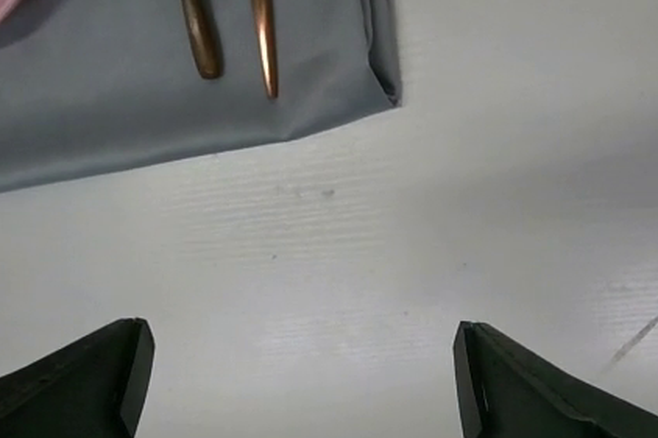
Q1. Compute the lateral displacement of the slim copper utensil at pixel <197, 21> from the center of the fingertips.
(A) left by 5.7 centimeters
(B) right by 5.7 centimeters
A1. (A)

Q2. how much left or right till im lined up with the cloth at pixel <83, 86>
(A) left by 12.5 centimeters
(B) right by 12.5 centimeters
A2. (A)

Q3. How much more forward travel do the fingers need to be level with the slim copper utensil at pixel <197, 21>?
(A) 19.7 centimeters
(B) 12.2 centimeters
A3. (A)

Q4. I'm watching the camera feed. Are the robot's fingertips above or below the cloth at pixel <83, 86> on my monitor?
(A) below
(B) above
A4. (A)

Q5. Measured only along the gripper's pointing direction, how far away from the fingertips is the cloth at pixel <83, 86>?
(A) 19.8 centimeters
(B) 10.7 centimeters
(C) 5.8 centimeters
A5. (A)

